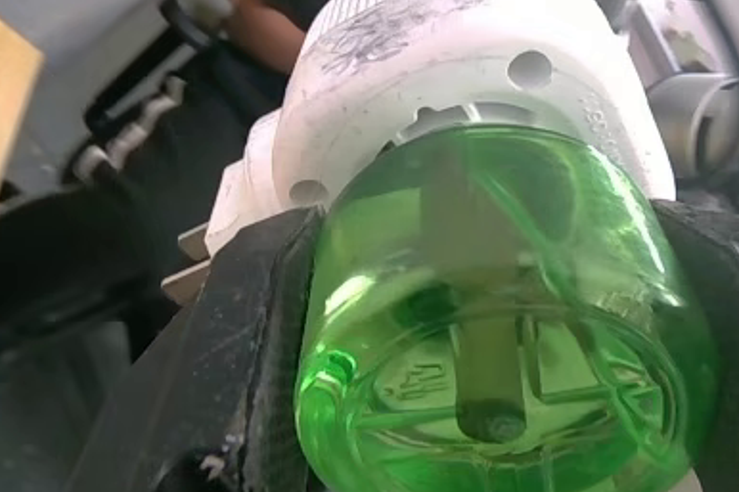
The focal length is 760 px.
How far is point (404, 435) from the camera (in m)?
0.079
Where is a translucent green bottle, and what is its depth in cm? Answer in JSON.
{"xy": [506, 387], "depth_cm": 7.5}
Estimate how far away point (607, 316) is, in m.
0.070
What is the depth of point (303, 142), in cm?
10.6
